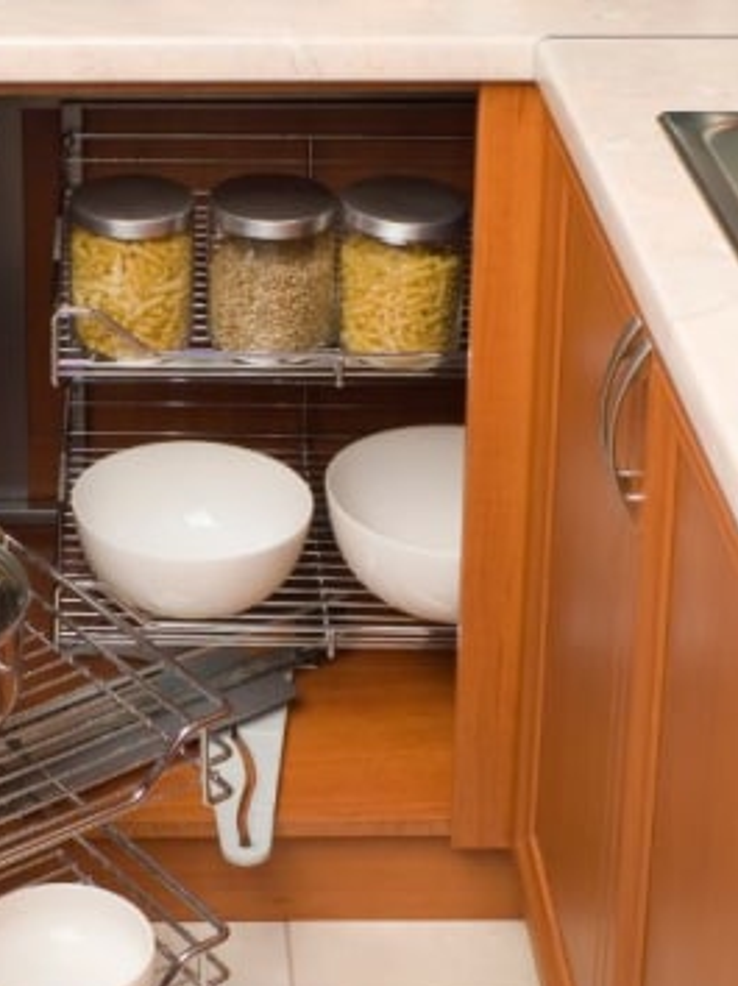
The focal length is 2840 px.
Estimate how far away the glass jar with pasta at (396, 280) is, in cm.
247.9
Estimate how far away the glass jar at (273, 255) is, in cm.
248.6
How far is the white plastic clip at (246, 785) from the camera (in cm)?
249.6
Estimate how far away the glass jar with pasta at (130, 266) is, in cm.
248.6
